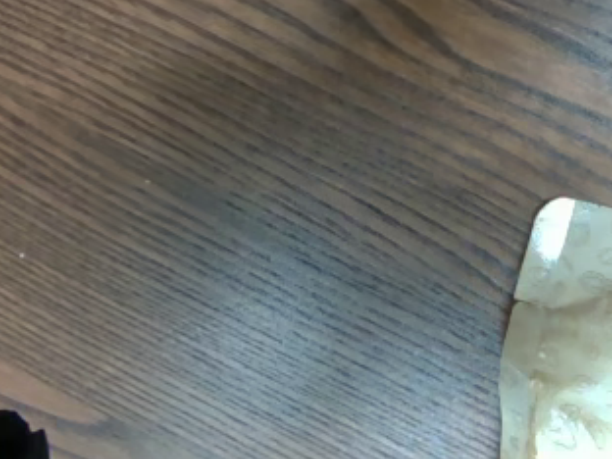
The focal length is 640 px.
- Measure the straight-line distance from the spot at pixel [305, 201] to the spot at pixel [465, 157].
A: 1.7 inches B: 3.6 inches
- A: 1.7 inches
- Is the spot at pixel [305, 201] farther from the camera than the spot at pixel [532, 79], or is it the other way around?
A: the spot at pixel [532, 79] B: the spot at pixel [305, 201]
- B: the spot at pixel [305, 201]
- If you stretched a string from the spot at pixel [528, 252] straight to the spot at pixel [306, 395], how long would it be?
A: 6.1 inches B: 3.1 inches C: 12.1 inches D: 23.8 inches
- B: 3.1 inches
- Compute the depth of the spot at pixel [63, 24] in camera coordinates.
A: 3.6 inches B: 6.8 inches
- B: 6.8 inches
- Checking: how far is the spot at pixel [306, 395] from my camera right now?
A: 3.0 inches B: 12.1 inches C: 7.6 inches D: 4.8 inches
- C: 7.6 inches
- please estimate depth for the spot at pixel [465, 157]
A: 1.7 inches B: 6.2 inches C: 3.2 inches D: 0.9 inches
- B: 6.2 inches
